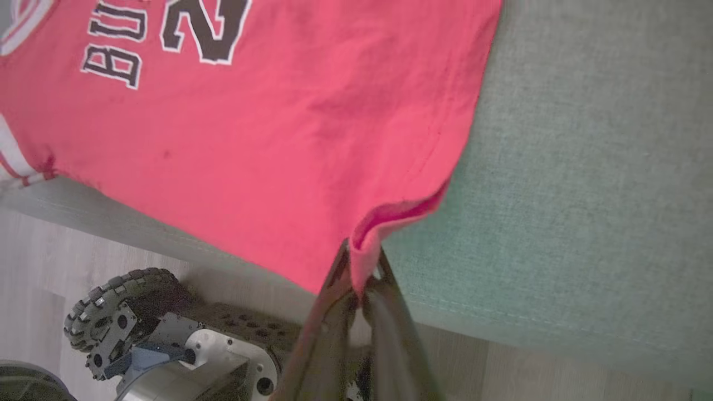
Input: If I'm looking through this camera, how far away is the spot at <195, 77>? [m] Leave out the unit.
Output: 0.178
Input: depth from camera for the spot at <629, 313>
[m] Leave out the unit.
Output: 0.136
Input: More than 0.2 m between the camera and the spot at <525, 33>? Return a boolean.
Output: False
